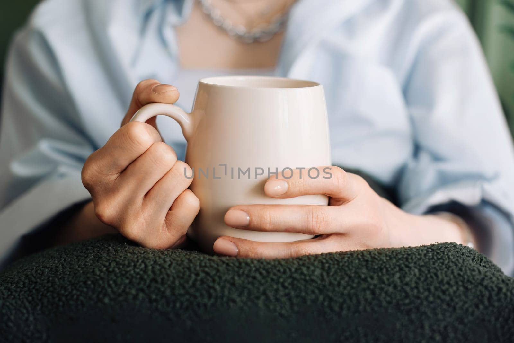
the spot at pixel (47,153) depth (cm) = 63
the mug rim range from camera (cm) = 44
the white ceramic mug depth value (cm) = 38
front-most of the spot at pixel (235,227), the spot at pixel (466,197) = spot at pixel (235,227)
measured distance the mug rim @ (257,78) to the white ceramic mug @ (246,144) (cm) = 8
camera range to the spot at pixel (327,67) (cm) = 64
